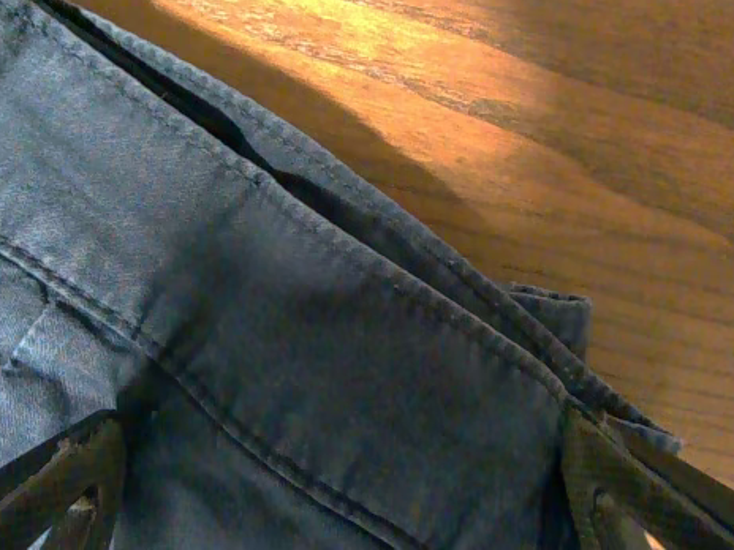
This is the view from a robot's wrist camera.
Query: Report the depth value at the seamed waistband at pixel x=310, y=266. No need to be exact.
Result: around 10 centimetres
Query: Up-down offset from the TCP line to the seamed waistband at pixel x=310, y=266, per the wrist camera? No need to be exact.
Result: up: 3 centimetres
